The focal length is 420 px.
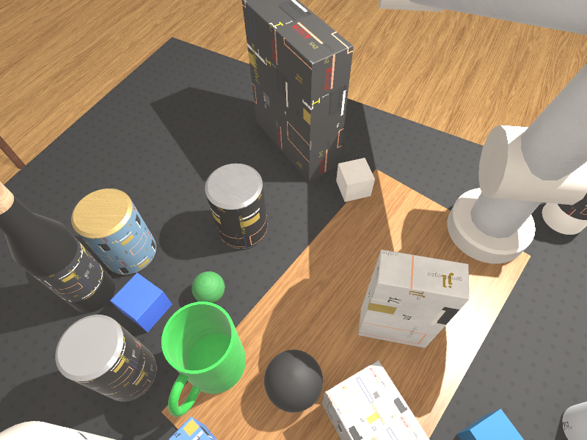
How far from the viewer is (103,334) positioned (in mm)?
417

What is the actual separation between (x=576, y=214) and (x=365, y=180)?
291mm

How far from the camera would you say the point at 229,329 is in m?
0.497

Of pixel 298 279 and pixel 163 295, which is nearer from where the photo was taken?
pixel 163 295

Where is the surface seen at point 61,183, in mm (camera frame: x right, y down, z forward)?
(-377, -59, 676)

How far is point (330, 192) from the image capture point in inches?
25.91

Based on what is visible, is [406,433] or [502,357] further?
[502,357]

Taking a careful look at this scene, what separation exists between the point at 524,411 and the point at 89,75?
6.805 feet

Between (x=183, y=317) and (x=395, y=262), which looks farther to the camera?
(x=183, y=317)

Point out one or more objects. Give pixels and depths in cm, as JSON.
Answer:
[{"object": "mug", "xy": [200, 349], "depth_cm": 52.2}, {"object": "box", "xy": [299, 81], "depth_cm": 53.0}, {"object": "cube", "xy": [141, 302], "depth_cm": 51.5}]

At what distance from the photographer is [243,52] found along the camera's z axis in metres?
1.989

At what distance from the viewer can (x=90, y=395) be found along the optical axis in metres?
0.501

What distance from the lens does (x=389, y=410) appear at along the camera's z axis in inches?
16.37

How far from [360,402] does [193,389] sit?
0.619 feet

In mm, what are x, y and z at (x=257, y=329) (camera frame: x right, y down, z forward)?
(-46, 142, 539)

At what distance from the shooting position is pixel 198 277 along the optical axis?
54.0cm

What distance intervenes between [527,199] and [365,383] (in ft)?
0.914

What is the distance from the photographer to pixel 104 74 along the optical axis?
75.47 inches
